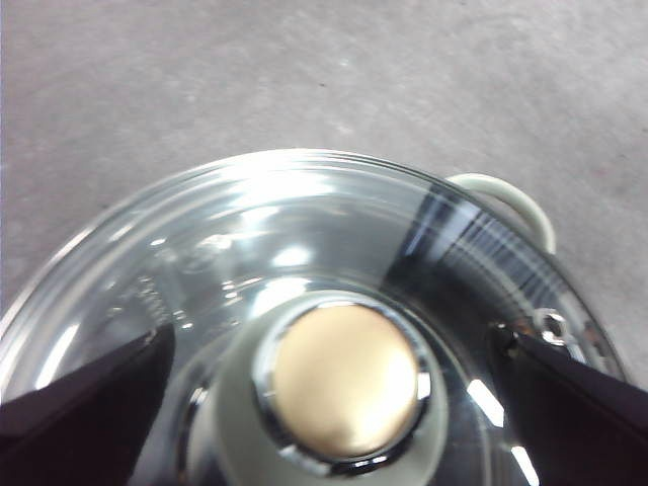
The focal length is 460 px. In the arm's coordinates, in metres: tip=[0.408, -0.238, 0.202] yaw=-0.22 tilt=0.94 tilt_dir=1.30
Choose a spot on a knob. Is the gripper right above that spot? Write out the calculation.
Knob: at (344, 380)
Where the gripper would land: (331, 336)
Gap right in the picture ≈ 0.004 m
Gap up in the picture ≈ -0.013 m
Picture right, in the arm's axes = (cos(yaw), sin(yaw)) = (cos(-0.22), sin(-0.22)) = (0.976, -0.218)
Picture up, in the arm's axes = (-sin(yaw), cos(yaw)) = (0.218, 0.976)
Move = gap right * picture right + gap up * picture up = 0.004 * (0.976, -0.218) + (-0.013) * (0.218, 0.976) = (0.001, -0.014) m
Target = tip + move = (0.408, -0.238) + (0.001, -0.014) = (0.409, -0.252) m
Distance to move = sqrt(0.001^2 + (-0.014)^2) = 0.014 m
Lined up (within 0.02 m)? 0.014 < 0.02, so yes
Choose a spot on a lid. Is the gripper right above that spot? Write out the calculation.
Lid: at (254, 224)
Where the gripper would land: (331, 336)
Gap right in the picture ≈ -0.032 m
Gap up in the picture ≈ 0.081 m
Picture right, in the arm's axes = (cos(yaw), sin(yaw)) = (cos(-0.22), sin(-0.22)) = (0.976, -0.218)
Picture up, in the arm's axes = (-sin(yaw), cos(yaw)) = (0.218, 0.976)
Move = gap right * picture right + gap up * picture up = -0.032 * (0.976, -0.218) + 0.081 * (0.218, 0.976) = (-0.014, 0.086) m
Target = tip + move = (0.408, -0.238) + (-0.014, 0.086) = (0.394, -0.152) m
Distance to move = sqrt((-0.014)^2 + 0.086^2) = 0.087 m
Lined up (within 0.02 m)? 0.087 >= 0.02, so no
